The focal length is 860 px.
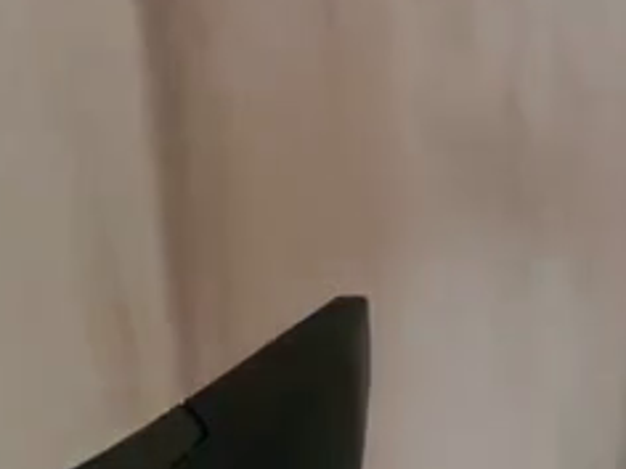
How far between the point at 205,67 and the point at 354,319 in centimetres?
8.2

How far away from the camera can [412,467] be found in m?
0.182

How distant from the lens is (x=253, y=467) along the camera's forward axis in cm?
6.8

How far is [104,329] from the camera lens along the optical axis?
18.0 cm

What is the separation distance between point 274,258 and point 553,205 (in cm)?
5.7

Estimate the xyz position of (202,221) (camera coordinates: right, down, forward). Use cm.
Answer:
(-2.1, -0.3, 17.4)

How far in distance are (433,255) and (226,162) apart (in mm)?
45

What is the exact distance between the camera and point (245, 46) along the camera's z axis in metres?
0.167

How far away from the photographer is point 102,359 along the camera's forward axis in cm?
18.1

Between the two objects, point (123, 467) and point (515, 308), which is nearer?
point (123, 467)

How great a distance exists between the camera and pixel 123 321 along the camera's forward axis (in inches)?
7.06

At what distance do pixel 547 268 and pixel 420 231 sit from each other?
2.7 centimetres

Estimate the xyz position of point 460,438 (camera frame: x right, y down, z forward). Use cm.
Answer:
(3.1, 4.3, 18.0)

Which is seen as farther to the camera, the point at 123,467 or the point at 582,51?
the point at 582,51

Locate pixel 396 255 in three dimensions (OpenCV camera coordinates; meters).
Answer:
(0.017, 0.004, 0.173)

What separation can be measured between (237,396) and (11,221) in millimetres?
110

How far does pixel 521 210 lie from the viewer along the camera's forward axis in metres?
0.169

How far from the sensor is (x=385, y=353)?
0.581 ft

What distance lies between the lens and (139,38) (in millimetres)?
168

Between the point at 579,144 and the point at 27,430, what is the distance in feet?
0.410

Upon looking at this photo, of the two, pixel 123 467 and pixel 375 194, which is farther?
pixel 375 194
